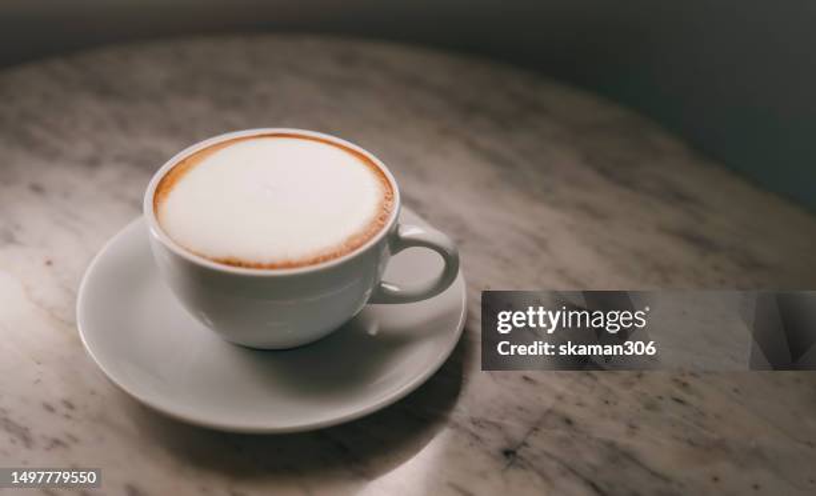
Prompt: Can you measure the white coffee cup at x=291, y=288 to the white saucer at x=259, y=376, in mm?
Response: 47 mm

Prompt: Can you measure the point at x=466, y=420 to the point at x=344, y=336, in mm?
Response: 62 mm

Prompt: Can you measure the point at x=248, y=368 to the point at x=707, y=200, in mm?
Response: 250 mm

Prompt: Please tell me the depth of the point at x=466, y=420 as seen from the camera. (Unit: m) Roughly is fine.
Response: 0.48 m

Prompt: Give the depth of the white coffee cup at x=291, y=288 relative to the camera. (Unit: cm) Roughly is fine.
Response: 45 cm

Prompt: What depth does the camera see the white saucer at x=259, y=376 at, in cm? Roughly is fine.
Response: 47 cm

